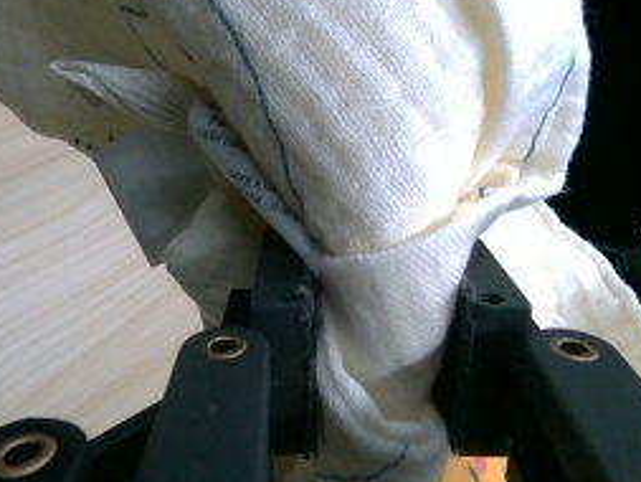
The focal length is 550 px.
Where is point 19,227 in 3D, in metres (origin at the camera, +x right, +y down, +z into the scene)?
(-0.174, -0.008, 0.315)

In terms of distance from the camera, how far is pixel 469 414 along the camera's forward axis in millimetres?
82

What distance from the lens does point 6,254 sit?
0.989 ft

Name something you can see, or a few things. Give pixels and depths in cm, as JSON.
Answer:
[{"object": "cloth", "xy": [338, 112], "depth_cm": 7.4}]

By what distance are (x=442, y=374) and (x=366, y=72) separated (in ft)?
0.156

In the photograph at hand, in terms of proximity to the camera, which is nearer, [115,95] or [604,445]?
[604,445]

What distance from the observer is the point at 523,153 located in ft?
0.296

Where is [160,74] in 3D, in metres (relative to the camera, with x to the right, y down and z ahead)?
(-0.027, -0.028, 0.090)

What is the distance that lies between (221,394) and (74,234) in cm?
30.3

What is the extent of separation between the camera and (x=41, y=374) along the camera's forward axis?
0.909 ft

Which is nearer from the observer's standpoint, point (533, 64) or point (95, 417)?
point (533, 64)

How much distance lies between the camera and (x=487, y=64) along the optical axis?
8.0 cm

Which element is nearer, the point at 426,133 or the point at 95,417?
the point at 426,133

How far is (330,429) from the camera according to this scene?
0.085 m

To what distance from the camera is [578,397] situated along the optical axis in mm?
63

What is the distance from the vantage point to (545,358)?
0.070 metres
